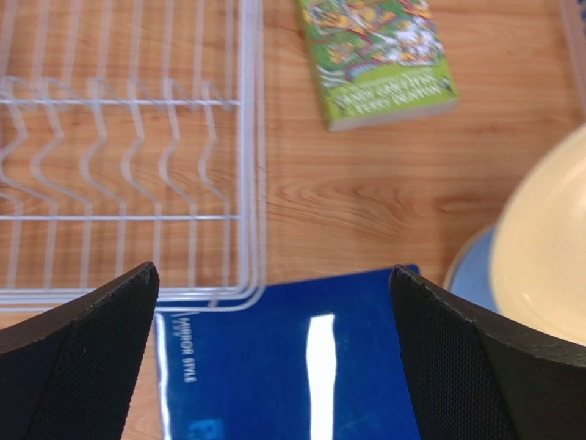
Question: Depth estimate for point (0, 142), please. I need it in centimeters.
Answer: 35.6 centimeters

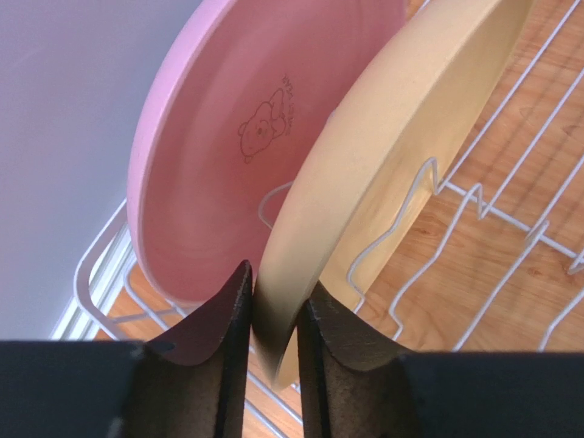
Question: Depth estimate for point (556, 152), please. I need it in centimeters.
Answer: 28.5 centimeters

